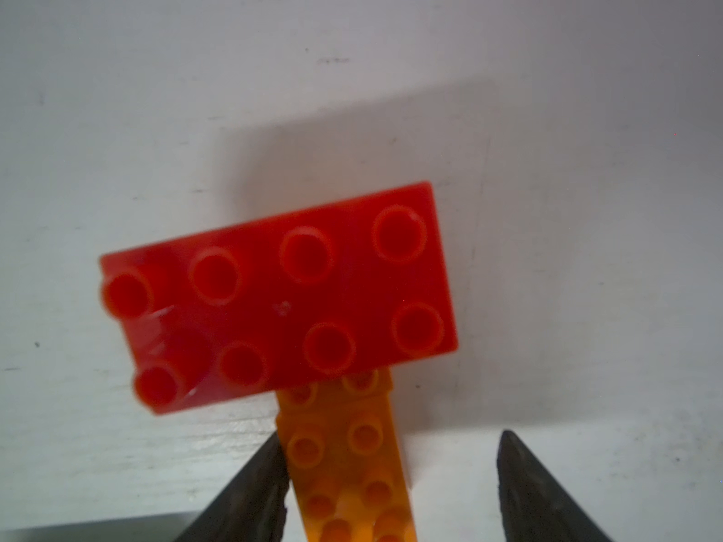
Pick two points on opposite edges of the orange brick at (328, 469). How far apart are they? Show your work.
Actual size: about 3.0 cm
Edges: (289, 475), (401, 458)
Apparent size = sqrt((401 - 289)^2 + (475 - 458)^2) = 113 px
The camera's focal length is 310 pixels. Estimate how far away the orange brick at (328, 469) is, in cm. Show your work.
Distance = focal length * actual size / apparent size = 310 * 3.0 / 113 = 8.2 cm
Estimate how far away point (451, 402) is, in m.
0.107
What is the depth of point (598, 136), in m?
0.095
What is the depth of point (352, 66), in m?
0.088
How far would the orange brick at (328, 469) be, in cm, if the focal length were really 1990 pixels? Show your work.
Distance = focal length * actual size / apparent size = 1990 * 3.0 / 113 = 52.8 cm
